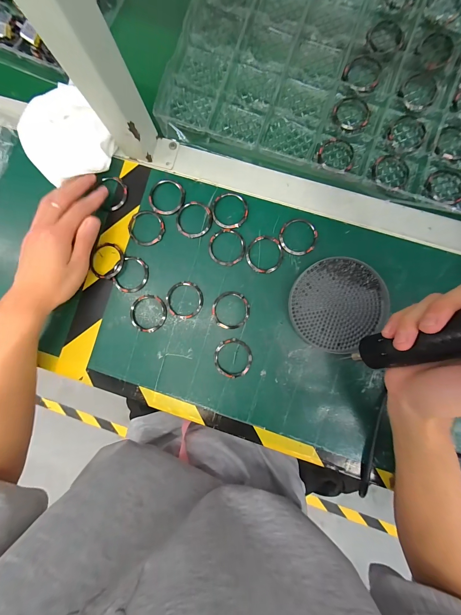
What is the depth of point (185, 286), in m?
0.326
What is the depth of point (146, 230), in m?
0.335
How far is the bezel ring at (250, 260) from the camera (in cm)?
32.4
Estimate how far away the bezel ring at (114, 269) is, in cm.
33.5
